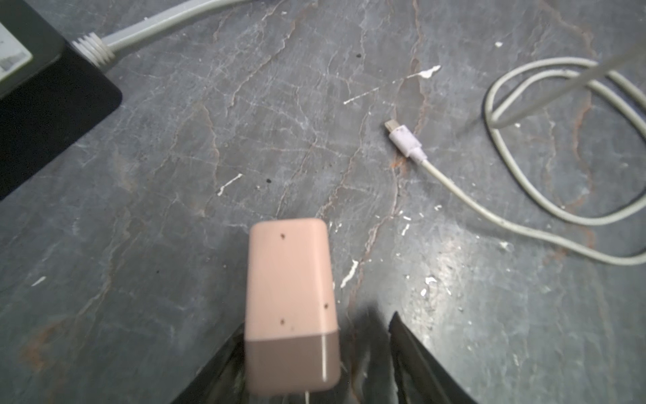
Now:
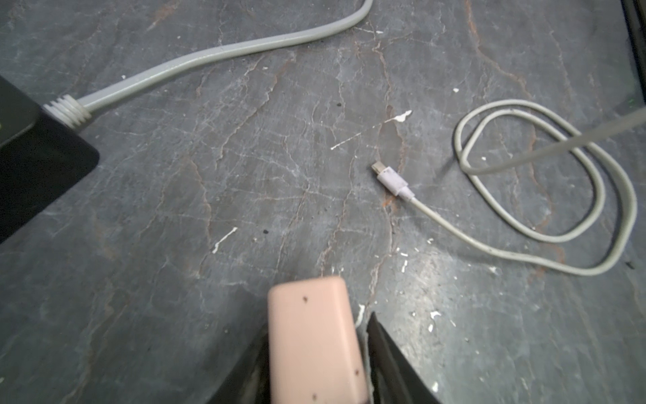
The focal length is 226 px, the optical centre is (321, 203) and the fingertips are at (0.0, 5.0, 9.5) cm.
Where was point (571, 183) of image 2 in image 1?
[625, 162]
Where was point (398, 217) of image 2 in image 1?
[406, 180]
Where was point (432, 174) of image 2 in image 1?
[452, 138]
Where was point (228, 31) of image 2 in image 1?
out of view
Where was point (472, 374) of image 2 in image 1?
[460, 342]
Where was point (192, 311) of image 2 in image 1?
[196, 245]
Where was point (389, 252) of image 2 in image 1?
[391, 214]
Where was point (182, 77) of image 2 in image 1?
[200, 20]
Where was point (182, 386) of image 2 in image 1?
[184, 306]
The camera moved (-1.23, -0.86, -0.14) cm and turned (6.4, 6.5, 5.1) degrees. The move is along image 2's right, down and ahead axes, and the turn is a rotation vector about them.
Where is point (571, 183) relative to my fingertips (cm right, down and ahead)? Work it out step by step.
In image 1: (625, 162)
Lens distortion: small
Without the rotation = (625, 162) rotated by (-6.4, -6.5, -5.1) degrees = (555, 169)
Disparity in x = 555 - 571 = -16 px
Pixels from centre = 555 - 321 = 234 px
Depth = (focal length * move right - pixels from centre * move ahead) / disparity = (226 * (-1.23) - 234 * (-0.14)) / (-16) = (-277.98 - (-32.76)) / (-16) = -245.22 / (-16) = 15.3 cm
Right of the camera = (x - centre x) * depth / focal length = (571 - 321) * 15.3 / 226 = 16.9 cm
Down from the camera = (y - centre y) * depth / focal length = (183 - 203) * 15.3 / 226 = -1.4 cm
From the fingertips = (right, down, depth) - fingertips = (16.9, -1.4, 15.3) - (0.0, 5.0, 9.5) = (16.9, -6.4, 5.8) cm
Between the fingers? no
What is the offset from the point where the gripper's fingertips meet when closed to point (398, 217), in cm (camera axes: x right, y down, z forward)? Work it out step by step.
In image 1: (406, 180)
Lens distortion: small
Without the rotation = (406, 180) rotated by (-6.4, -6.5, -5.1) degrees = (376, 200)
Disparity in x = 376 - 398 = -22 px
Pixels from centre = 376 - 321 = 55 px
Depth = (focal length * move right - pixels from centre * move ahead) / disparity = (226 * (-1.23) - 55 * (-0.14)) / (-22) = (-277.98 - (-7.7)) / (-22) = -270.28 / (-22) = 12.3 cm
Right of the camera = (x - centre x) * depth / focal length = (398 - 321) * 12.3 / 226 = 4.2 cm
Down from the camera = (y - centre y) * depth / focal length = (217 - 203) * 12.3 / 226 = 0.8 cm
From the fingertips = (right, down, depth) - fingertips = (4.2, 0.8, 12.3) - (0.0, 5.0, 9.5) = (4.2, -4.2, 2.8) cm
Between the fingers? no
